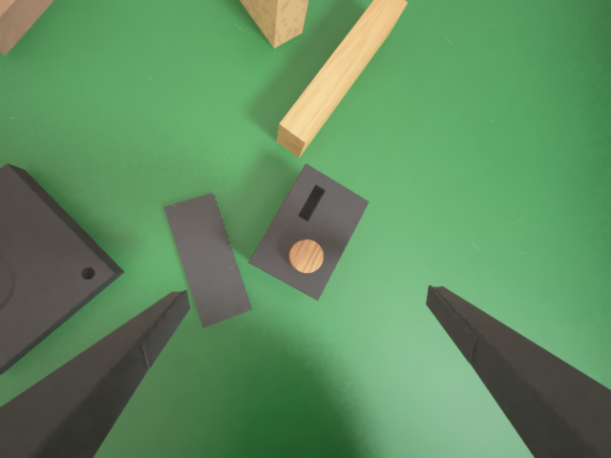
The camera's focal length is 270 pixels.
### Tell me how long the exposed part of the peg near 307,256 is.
0.7 centimetres.

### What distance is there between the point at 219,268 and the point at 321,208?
7.0 centimetres.

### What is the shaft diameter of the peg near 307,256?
1.7 centimetres.

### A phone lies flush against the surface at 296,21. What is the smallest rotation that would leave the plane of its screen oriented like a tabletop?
90°.

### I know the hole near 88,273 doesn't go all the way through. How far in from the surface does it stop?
0.5 centimetres.

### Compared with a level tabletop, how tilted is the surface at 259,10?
90°.

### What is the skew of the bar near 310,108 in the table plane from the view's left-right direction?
56°.

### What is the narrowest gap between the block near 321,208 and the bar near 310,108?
1.2 centimetres.

